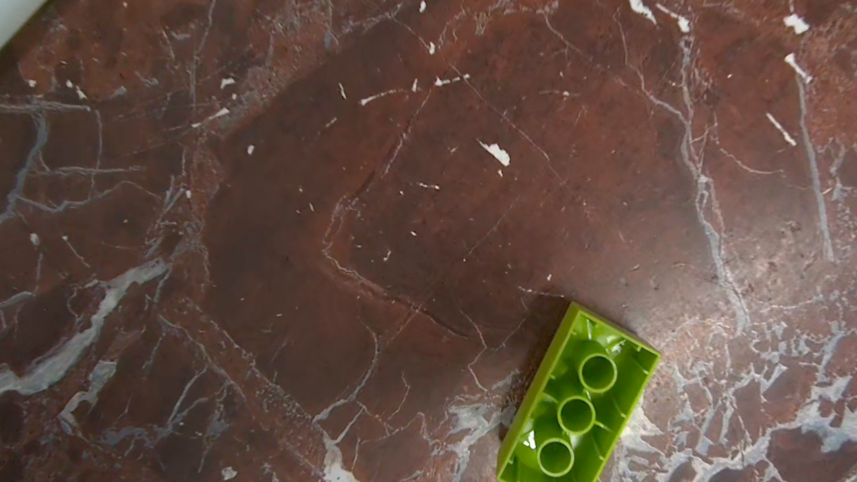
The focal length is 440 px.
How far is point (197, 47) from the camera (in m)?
0.172
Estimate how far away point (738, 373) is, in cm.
17.3
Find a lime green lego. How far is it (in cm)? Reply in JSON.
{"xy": [594, 371], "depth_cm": 15.7}
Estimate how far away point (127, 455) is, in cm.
18.7
